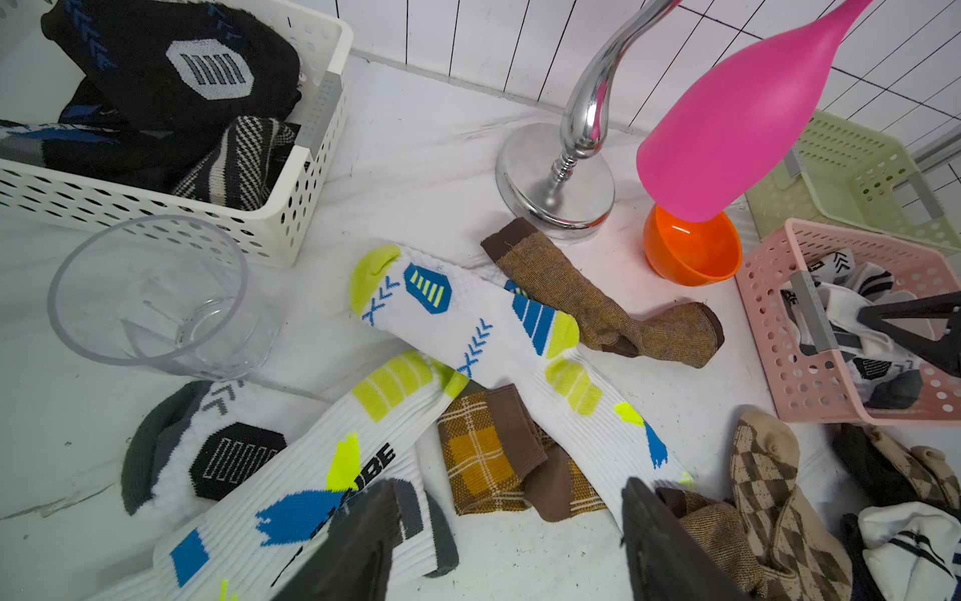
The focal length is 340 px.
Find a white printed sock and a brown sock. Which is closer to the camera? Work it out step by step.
White printed sock: at (495, 334), depth ~ 29.0 cm
Brown sock: at (682, 334), depth ~ 34.3 cm
Compare the depths: 29.0 < 34.3
Answer: white printed sock
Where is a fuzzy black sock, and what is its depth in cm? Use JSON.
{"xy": [188, 65], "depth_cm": 25.8}
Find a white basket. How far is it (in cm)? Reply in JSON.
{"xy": [322, 42], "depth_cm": 31.8}
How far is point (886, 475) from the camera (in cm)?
34.8
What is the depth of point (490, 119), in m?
0.420
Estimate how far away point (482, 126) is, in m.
0.412
